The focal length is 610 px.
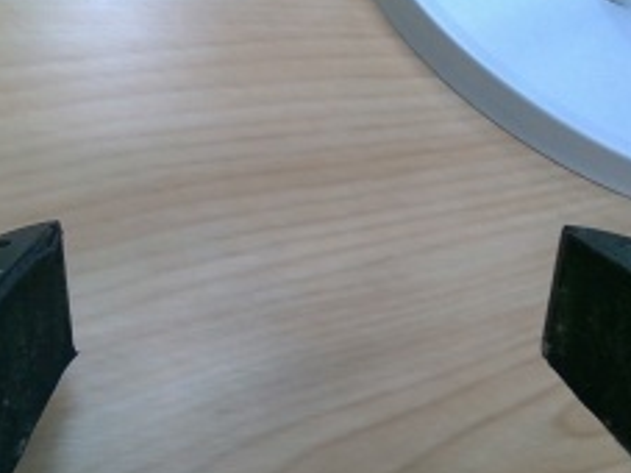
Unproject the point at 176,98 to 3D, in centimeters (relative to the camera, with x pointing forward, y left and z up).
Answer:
(15.4, 3.6, 3.6)

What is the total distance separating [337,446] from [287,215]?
0.054 meters

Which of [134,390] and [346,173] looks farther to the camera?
[346,173]

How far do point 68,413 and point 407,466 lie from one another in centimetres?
6.5

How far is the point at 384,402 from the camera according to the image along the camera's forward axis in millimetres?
126

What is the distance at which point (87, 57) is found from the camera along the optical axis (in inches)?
5.96

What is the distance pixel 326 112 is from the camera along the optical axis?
17.1 cm

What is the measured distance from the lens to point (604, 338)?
0.088m

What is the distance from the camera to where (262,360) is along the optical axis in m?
0.121

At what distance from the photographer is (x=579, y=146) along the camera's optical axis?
188mm

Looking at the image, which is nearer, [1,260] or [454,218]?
[1,260]

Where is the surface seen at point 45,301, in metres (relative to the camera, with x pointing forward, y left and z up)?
(0.084, 0.039, -0.009)

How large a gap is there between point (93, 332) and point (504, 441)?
0.088 m

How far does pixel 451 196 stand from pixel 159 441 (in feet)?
0.337

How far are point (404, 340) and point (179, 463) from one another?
5.7cm

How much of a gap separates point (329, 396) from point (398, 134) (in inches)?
3.33

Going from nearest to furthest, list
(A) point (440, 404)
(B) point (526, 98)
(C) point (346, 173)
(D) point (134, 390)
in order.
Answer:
(D) point (134, 390), (A) point (440, 404), (C) point (346, 173), (B) point (526, 98)

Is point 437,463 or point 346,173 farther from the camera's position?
point 346,173

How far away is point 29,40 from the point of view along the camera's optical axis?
0.147m

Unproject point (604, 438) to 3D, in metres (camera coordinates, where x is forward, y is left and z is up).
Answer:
(0.141, -0.064, -0.045)

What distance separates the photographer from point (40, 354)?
0.267 ft

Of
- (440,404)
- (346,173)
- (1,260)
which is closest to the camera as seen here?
(1,260)

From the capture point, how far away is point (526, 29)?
214mm
